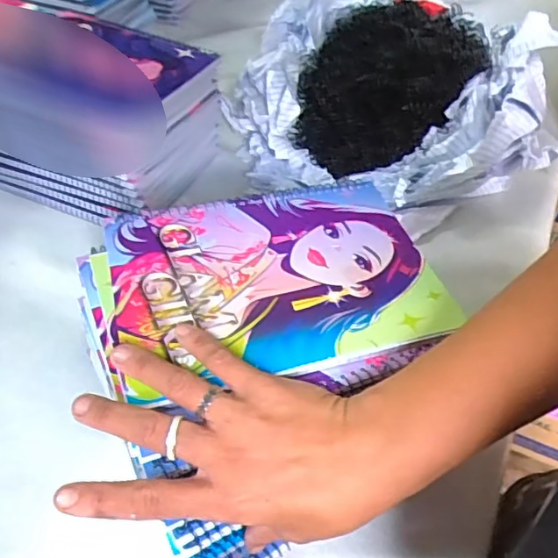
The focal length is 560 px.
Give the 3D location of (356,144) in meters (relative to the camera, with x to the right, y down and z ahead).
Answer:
(0.075, -0.131, 0.546)

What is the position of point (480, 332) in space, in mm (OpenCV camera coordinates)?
(96, 25, 267)

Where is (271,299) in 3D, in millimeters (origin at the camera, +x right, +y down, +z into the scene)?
(-5, 13, 341)

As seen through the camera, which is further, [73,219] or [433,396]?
[73,219]

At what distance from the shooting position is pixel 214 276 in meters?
0.351

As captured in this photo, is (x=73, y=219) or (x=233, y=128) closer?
(x=73, y=219)

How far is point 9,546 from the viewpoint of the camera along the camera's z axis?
13.86 inches

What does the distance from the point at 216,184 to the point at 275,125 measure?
0.099 m

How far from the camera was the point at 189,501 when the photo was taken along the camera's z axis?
26.6cm

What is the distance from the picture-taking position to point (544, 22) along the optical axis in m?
0.537

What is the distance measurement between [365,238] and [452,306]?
7.6 centimetres

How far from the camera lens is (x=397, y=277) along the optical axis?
14.00 inches

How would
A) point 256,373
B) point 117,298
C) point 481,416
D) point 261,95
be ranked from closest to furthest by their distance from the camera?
point 481,416
point 256,373
point 117,298
point 261,95

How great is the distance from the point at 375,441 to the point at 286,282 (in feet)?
0.403

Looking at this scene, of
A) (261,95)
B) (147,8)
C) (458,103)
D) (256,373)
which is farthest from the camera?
(147,8)

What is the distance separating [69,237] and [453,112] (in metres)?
0.382

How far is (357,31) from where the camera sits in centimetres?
57.0

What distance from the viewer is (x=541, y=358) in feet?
0.846

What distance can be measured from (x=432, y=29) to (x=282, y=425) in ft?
1.407

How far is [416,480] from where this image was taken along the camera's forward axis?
0.853ft

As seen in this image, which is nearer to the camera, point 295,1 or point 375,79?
point 375,79

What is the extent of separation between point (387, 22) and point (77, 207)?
13.88 inches

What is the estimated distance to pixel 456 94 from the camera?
0.526 m
